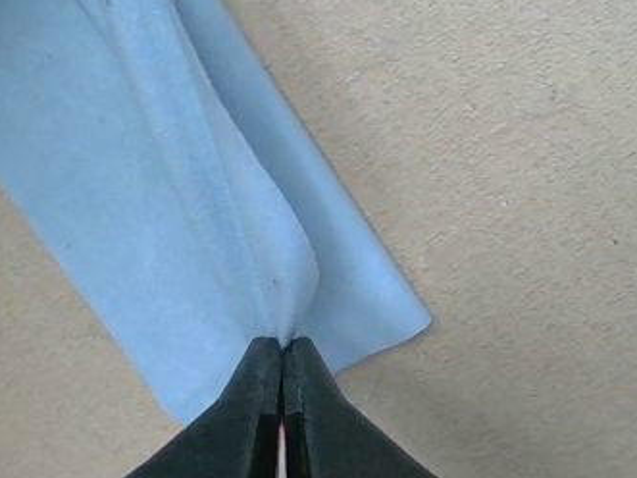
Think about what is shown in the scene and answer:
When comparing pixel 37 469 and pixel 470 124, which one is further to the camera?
pixel 37 469

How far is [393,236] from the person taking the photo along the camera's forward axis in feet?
0.516

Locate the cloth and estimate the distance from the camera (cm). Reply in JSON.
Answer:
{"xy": [124, 128], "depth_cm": 16.0}

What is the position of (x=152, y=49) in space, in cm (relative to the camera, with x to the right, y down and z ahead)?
(-3.2, -3.7, 14.7)

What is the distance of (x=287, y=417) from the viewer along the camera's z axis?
0.341ft

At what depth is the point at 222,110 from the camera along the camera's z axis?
0.149m

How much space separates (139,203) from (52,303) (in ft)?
0.112

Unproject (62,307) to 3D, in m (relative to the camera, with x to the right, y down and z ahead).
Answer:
(-0.060, 0.016, 0.173)

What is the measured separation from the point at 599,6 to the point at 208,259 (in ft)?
0.293

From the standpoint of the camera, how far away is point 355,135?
0.154 m

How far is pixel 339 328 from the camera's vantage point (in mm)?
160

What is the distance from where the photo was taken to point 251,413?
10.1 cm

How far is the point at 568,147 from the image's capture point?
0.485ft

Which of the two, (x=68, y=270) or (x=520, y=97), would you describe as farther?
(x=68, y=270)

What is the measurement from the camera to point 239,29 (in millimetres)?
152

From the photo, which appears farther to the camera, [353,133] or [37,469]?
[37,469]

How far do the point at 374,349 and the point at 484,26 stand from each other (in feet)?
0.224

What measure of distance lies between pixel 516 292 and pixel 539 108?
0.120 feet
